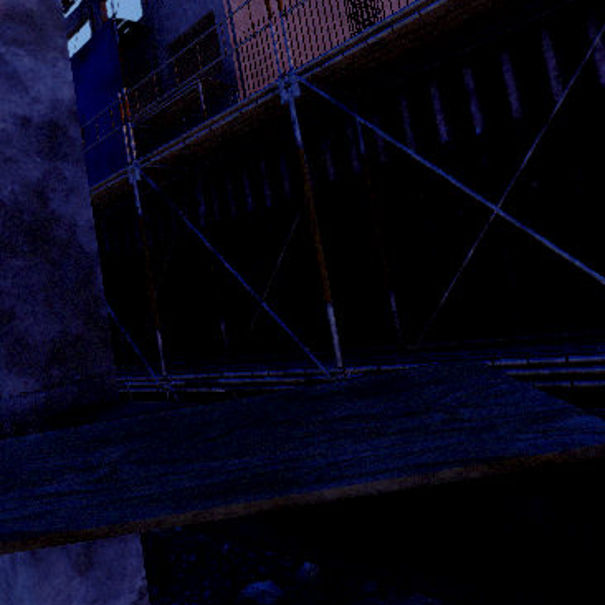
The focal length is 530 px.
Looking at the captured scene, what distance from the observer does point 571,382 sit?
5041 mm

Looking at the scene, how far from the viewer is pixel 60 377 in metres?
3.00

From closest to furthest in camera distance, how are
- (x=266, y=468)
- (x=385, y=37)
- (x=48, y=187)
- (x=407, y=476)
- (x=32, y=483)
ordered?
1. (x=407, y=476)
2. (x=266, y=468)
3. (x=32, y=483)
4. (x=48, y=187)
5. (x=385, y=37)

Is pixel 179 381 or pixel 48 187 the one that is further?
pixel 179 381

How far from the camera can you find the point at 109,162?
1898 centimetres

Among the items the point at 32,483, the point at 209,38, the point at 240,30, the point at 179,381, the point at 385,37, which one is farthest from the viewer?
the point at 209,38

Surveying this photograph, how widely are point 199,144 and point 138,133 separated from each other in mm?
11534

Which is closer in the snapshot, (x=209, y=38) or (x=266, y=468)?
(x=266, y=468)

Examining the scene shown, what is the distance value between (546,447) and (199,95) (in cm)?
1753

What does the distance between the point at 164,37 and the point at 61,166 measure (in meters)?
18.6

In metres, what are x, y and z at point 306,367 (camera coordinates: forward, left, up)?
(7.90, -0.05, -0.92)

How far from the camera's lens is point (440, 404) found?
1602 millimetres

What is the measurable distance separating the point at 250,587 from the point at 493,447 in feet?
22.5

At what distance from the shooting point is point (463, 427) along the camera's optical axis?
1.34m

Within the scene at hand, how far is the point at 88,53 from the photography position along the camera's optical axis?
1921cm

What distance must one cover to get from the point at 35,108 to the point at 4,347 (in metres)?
1.41

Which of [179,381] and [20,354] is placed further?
[179,381]

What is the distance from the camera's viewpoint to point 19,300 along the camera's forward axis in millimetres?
2865

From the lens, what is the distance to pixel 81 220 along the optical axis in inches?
125

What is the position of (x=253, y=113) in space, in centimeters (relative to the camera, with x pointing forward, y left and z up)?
(798, 77, 297)

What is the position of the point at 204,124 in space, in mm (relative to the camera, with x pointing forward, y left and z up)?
(7967, 1542, 2788)

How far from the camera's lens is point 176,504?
116 cm

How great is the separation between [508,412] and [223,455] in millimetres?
751
